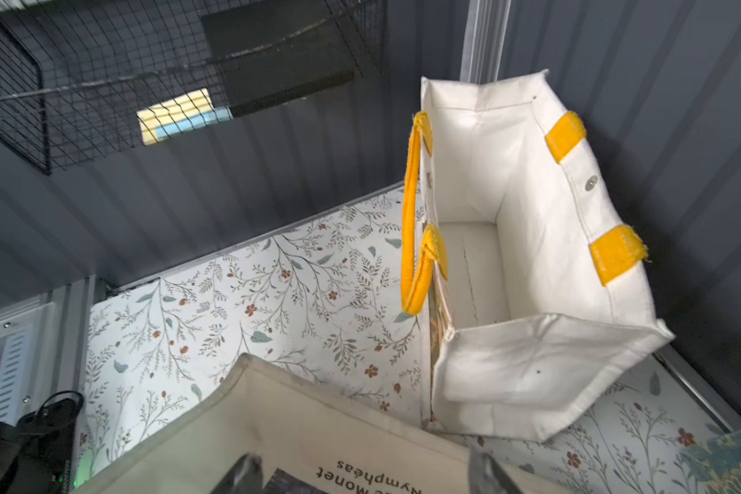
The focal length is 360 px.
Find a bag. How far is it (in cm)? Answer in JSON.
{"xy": [556, 291], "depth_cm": 34.8}
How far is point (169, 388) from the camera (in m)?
0.487
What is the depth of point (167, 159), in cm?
53.9
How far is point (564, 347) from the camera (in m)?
0.264
